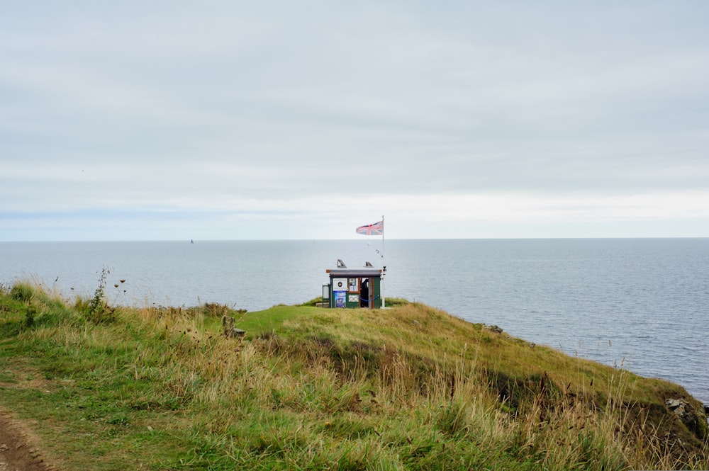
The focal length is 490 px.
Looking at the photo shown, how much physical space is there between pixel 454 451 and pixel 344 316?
18.0 meters

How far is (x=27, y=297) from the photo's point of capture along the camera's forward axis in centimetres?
1227

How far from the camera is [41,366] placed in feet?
25.3

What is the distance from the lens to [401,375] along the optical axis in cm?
852

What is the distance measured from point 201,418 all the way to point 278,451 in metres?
1.43

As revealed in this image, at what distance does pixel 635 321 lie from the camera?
52.8m

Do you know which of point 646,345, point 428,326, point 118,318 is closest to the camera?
point 118,318

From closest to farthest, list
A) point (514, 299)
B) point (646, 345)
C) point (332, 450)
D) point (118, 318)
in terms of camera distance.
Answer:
1. point (332, 450)
2. point (118, 318)
3. point (646, 345)
4. point (514, 299)

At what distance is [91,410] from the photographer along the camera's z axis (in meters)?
6.05

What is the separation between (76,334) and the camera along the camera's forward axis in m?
9.09

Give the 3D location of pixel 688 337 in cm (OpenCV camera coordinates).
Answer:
(3004, 917, 4366)

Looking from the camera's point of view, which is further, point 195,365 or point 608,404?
point 195,365

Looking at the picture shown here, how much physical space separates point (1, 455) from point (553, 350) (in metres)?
28.9

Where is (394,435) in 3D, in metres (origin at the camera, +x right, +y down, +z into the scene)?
(0.46, 2.28, 5.52)

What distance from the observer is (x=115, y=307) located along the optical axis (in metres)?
12.0

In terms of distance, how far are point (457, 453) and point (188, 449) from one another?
113 inches

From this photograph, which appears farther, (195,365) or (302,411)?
(195,365)

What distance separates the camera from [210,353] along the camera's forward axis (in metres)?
8.77

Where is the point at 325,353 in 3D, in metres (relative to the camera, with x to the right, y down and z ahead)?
(-0.94, 3.85, 15.88)

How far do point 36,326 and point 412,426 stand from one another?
8054 millimetres

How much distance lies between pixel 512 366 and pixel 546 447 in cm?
1613

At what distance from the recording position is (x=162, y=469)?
183 inches

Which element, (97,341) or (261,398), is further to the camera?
(97,341)
